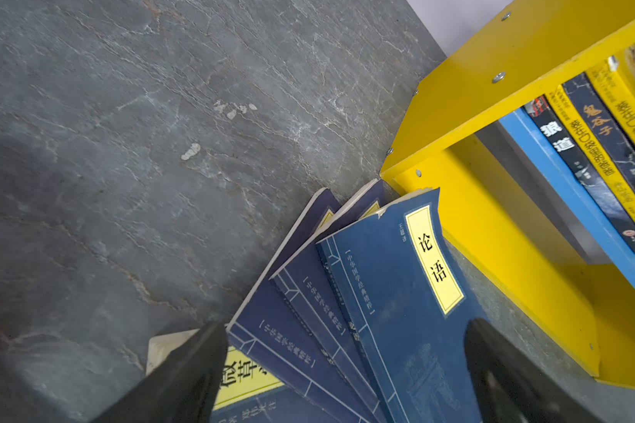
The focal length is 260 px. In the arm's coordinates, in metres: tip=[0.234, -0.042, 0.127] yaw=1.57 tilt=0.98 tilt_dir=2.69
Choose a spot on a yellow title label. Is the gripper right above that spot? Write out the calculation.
Yellow title label: pixel (442, 281)
Going straight down, the gripper lands at: (257, 323)
Error right in the image ≈ 0.166 m
Error up in the image ≈ 0.027 m
Image right, in the arm's axes = (cos(yaw), sin(yaw)) = (cos(1.57), sin(1.57)) = (0.001, 1.000)
Image up, in the arm's axes = (-sin(yaw), cos(yaw)) = (-1.000, 0.001)
Move = error right * image right + error up * image up = 0.166 * (0.001, 1.000) + 0.027 * (-1.000, 0.001) = (-0.027, 0.166) m
New position = tip + move = (0.234, -0.042) + (-0.027, 0.166) = (0.207, 0.124) m
Distance to move = sqrt((-0.027)^2 + 0.166^2) = 0.168 m
Lined up (within 0.02 m)? 0.168 >= 0.02, so no
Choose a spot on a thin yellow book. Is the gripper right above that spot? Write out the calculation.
Thin yellow book: pixel (560, 102)
Going straight down, the gripper lands at: (257, 323)
Error right in the image ≈ 0.164 m
Error up in the image ≈ 0.136 m
Image right, in the arm's axes = (cos(yaw), sin(yaw)) = (cos(1.57), sin(1.57)) = (0.001, 1.000)
Image up, in the arm's axes = (-sin(yaw), cos(yaw)) = (-1.000, 0.001)
Move = error right * image right + error up * image up = 0.164 * (0.001, 1.000) + 0.136 * (-1.000, 0.001) = (-0.136, 0.164) m
New position = tip + move = (0.234, -0.042) + (-0.136, 0.164) = (0.098, 0.122) m
Distance to move = sqrt((-0.136)^2 + 0.164^2) = 0.213 m
Lined up (within 0.02 m)? 0.213 >= 0.02, so no
